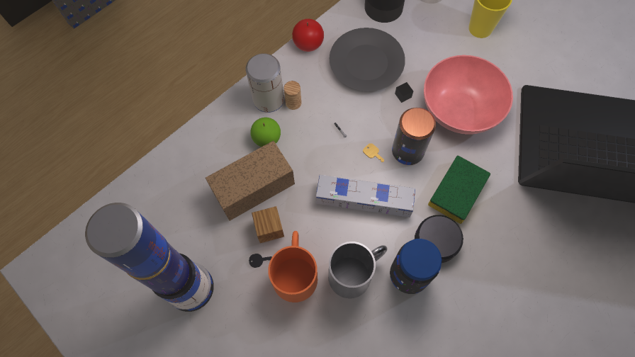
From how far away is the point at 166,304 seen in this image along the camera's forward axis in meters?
0.954

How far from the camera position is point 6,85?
2.095 meters

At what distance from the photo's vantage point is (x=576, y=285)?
959mm

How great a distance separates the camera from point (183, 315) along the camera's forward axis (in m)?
0.947

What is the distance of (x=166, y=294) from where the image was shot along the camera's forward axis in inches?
31.91

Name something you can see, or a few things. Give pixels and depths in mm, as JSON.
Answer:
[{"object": "key", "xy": [257, 260], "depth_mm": 980}, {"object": "bowl", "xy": [468, 94], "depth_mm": 1109}, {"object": "mug", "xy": [293, 272], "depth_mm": 970}, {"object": "cylinder", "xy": [293, 95], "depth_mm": 1050}]

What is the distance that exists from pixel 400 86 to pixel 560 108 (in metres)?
0.330

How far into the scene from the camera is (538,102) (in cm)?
109.1

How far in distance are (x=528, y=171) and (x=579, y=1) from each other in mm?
465

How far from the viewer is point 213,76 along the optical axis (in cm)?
210.1

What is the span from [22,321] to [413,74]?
1505 millimetres

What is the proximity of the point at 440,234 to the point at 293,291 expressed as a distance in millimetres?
288

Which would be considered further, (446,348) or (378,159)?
(378,159)

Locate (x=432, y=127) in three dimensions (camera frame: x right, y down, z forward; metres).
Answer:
(0.207, -0.091, 0.948)

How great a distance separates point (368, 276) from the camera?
0.966 metres

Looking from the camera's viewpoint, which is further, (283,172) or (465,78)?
(465,78)

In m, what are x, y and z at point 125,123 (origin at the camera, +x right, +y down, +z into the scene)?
(-0.739, -0.211, 2.024)

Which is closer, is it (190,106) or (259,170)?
(259,170)
